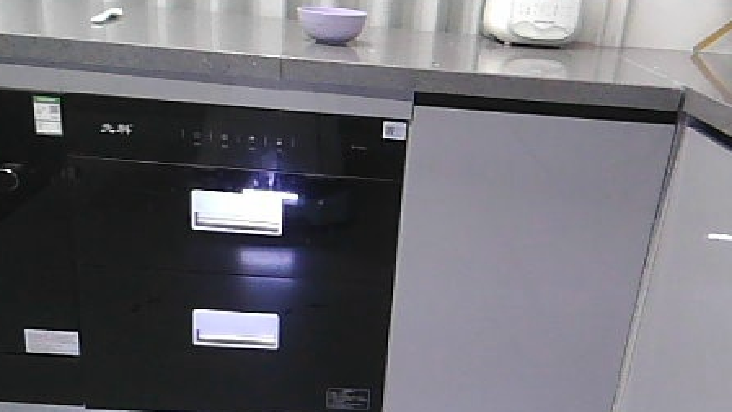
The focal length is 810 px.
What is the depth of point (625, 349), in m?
1.596
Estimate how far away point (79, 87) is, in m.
1.376
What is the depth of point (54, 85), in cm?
137.4
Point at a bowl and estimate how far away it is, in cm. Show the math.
Position in the image: (330, 23)
Opposite edges: (302, 25), (362, 25)
Apparent span = 362 − 302 = 60 px
Real span ≈ 11.3 cm
Depth = focal length × real span / apparent span = 810 × 11.3 / 60 = 152.6 cm
